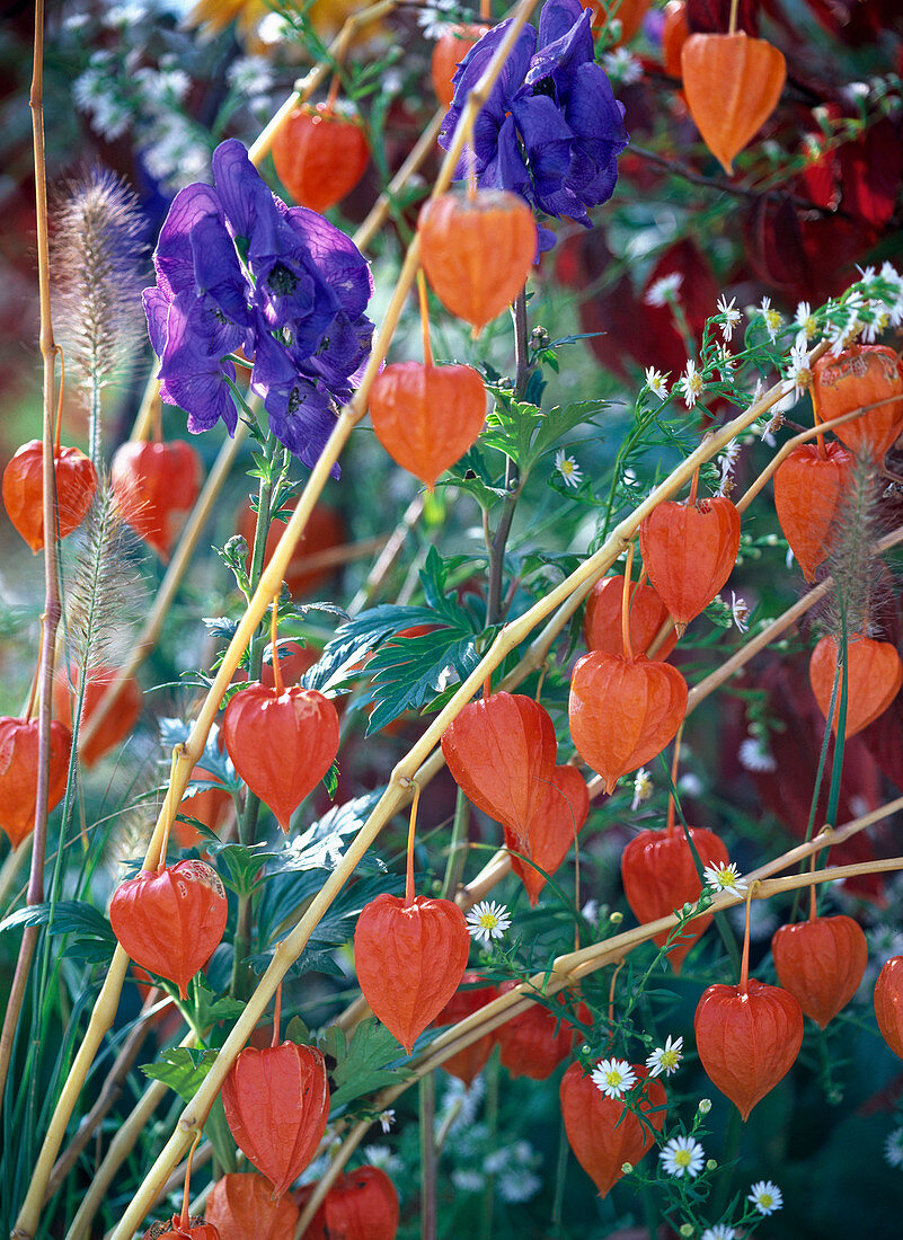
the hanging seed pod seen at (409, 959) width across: 3.8cm
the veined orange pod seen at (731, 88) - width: 3.8cm
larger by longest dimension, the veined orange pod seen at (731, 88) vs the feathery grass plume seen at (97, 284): The feathery grass plume
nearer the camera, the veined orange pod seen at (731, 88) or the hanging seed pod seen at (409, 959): The hanging seed pod
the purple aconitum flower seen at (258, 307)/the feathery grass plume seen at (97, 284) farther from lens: The feathery grass plume
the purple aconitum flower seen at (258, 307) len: 11.1cm
